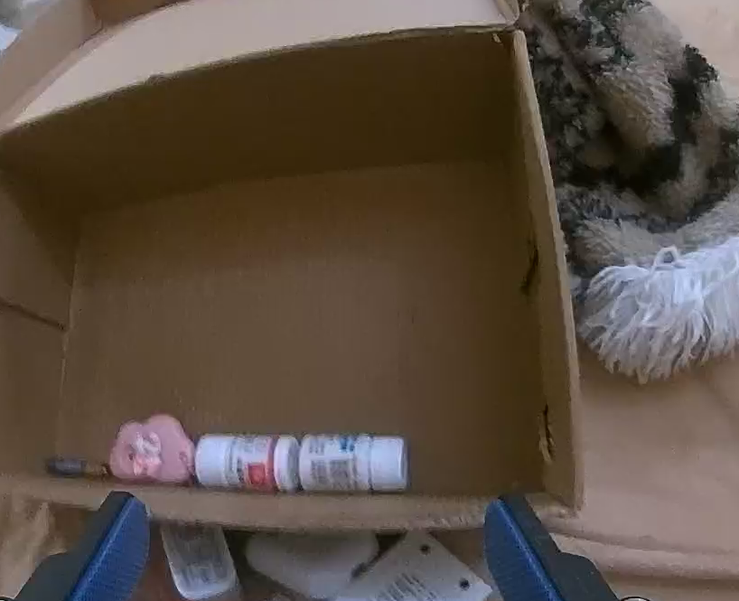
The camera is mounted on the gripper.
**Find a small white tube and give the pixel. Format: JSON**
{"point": [199, 563]}

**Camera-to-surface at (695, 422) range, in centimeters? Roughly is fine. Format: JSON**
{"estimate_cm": 24}

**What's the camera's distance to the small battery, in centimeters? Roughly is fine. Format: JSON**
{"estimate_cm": 27}

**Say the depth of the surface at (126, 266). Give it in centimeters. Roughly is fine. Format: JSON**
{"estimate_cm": 32}

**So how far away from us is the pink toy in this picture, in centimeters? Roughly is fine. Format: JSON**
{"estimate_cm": 26}

